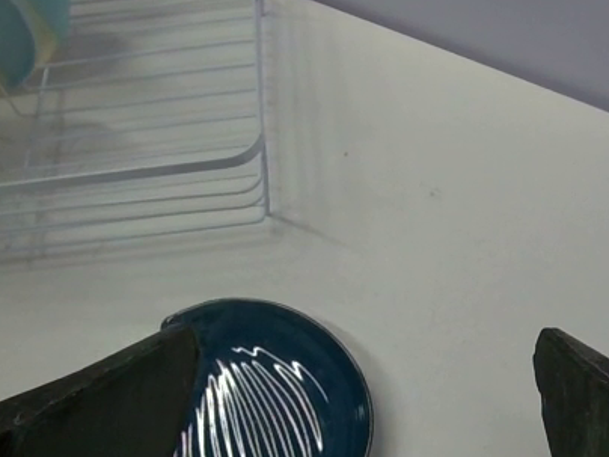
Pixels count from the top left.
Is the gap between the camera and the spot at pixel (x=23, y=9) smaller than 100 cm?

yes

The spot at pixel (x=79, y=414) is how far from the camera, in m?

about 0.098 m

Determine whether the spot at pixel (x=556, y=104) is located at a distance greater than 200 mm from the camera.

yes

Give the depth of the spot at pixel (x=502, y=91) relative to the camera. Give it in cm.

about 50.0 cm

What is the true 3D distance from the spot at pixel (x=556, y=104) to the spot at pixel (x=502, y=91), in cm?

about 4.7 cm

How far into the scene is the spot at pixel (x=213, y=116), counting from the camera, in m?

about 0.535 m

